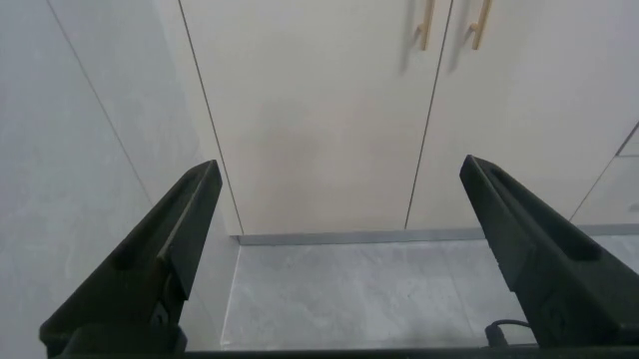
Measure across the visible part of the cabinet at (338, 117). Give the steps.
Actual size ≈ 36.3 cm
Edge pixels: (213, 117), (426, 117)
Size in pixels = 426 - 213 = 213 px
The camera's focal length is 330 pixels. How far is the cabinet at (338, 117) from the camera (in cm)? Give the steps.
Depth = focal length · actual size / size in pixels = 330 · 36.3 / 213 = 56.2 cm
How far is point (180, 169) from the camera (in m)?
0.519
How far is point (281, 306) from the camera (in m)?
0.746
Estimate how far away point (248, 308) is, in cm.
74.4
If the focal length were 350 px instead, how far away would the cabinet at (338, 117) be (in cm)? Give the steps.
Depth = focal length · actual size / size in pixels = 350 · 36.3 / 213 = 59.6 cm
